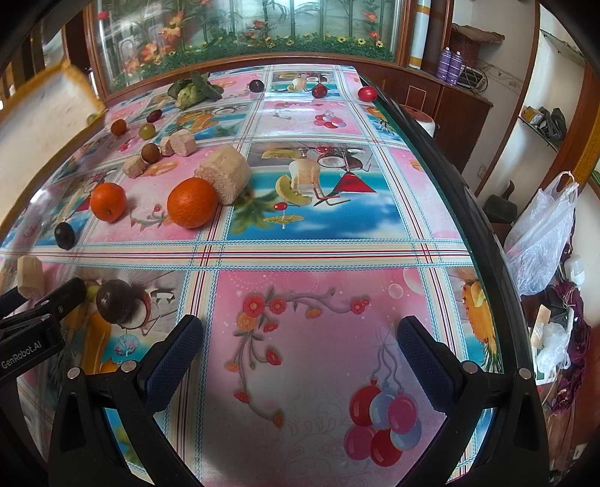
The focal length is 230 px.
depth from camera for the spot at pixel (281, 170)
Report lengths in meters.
Approximately 0.189 meters.

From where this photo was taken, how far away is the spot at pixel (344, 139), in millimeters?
Approximately 226 millimeters.

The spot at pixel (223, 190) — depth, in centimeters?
Approximately 15.3 centimeters.

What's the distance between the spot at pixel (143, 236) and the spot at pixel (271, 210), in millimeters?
Approximately 100 millimeters.

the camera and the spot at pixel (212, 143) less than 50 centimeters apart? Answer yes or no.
Yes.

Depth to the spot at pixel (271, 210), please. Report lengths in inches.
Approximately 6.3 inches.

